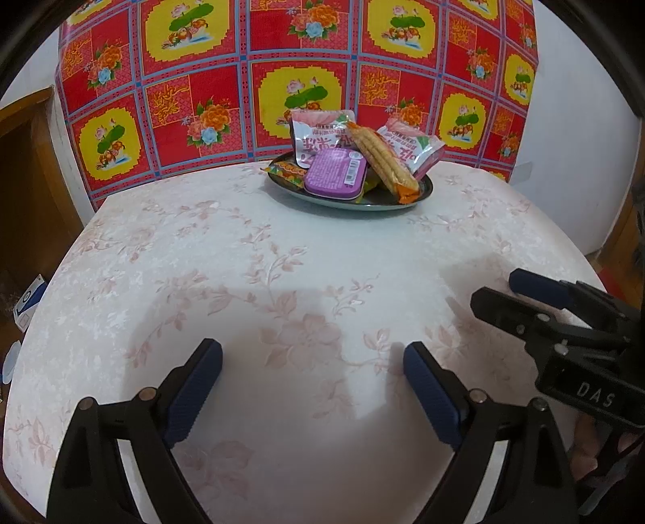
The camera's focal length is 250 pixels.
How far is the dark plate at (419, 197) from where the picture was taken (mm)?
Approximately 198 millimeters.
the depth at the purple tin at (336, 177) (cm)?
Approximately 18.6 centimeters.
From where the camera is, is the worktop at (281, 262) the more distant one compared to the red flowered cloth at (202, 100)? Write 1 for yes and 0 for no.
0
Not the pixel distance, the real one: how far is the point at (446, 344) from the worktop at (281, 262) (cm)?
Approximately 11.7 centimeters.
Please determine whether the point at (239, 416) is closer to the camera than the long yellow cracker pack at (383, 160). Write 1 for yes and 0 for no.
1
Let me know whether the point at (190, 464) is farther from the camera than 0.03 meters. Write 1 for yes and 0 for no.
1
